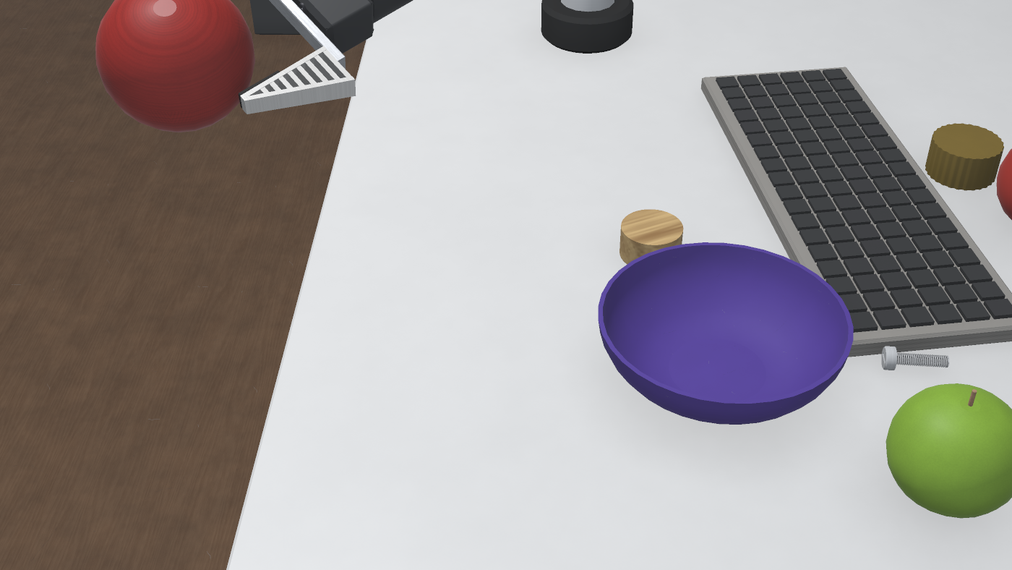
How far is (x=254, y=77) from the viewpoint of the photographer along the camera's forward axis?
2.502 meters

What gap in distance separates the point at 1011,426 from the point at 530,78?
0.566m

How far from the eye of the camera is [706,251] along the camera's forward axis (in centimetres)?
81.4

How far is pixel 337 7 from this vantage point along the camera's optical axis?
0.682 m

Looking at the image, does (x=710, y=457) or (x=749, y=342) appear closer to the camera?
(x=710, y=457)

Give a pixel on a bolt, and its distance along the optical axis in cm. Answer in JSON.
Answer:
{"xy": [910, 359], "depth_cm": 77.8}

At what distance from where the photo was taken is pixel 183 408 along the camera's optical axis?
1737 mm

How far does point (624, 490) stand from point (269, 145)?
67.32 inches

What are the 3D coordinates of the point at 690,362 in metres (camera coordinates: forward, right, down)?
(0.786, 0.118, 0.049)

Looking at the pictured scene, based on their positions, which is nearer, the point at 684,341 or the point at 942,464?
the point at 942,464

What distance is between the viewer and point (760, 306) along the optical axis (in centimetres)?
81.0

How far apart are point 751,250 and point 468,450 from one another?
23.2cm

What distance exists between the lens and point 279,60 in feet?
8.401

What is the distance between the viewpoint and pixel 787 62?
1.112 metres

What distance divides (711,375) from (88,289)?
4.664 ft

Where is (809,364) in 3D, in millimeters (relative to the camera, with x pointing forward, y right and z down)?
(769, 190, 50)

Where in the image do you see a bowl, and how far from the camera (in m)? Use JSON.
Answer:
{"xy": [724, 331], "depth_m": 0.809}

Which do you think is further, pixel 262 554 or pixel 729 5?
pixel 729 5

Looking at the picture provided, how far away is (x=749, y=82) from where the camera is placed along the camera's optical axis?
1.048 metres
